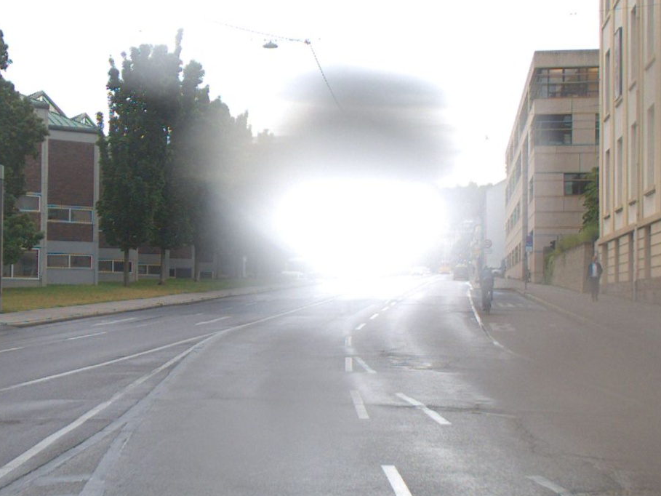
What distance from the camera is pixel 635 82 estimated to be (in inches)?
2012

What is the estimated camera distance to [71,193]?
7436 cm

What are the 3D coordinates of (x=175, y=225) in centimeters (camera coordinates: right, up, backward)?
(-1044, 141, -7874)

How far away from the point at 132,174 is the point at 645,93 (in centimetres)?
3185

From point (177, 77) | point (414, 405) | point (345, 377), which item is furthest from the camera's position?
point (177, 77)

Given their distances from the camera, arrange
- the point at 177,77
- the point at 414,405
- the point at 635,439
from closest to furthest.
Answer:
the point at 635,439, the point at 414,405, the point at 177,77

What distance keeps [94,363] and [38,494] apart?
11976 mm

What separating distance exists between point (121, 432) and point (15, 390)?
4.89 meters

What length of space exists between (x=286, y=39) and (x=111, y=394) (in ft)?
79.0

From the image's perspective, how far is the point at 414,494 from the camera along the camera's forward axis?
8111mm

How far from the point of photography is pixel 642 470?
9.30 m

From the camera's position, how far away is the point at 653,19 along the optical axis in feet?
156

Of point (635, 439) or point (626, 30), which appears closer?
point (635, 439)

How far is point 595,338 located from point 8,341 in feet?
43.4

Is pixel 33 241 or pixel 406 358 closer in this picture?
pixel 406 358

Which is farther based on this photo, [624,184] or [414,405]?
[624,184]

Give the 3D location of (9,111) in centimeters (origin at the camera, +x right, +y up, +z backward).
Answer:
(-1494, 605, -5378)

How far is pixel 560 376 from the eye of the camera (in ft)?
57.1

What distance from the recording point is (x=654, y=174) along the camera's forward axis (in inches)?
1862

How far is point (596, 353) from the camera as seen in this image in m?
21.6

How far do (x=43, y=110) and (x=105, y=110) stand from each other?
4807 millimetres

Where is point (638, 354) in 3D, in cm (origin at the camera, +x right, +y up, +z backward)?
(547, -181, -2147)

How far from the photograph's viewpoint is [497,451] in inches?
401
